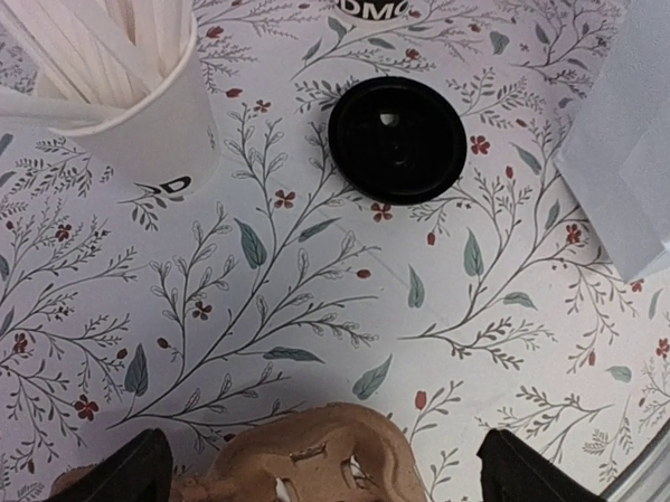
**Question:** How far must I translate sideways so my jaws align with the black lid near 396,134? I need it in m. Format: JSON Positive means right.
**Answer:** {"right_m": 0.047}

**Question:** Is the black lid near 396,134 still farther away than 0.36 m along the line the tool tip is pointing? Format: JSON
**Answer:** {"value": false}

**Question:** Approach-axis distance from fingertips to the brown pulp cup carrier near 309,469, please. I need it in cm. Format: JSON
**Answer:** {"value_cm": 6.9}

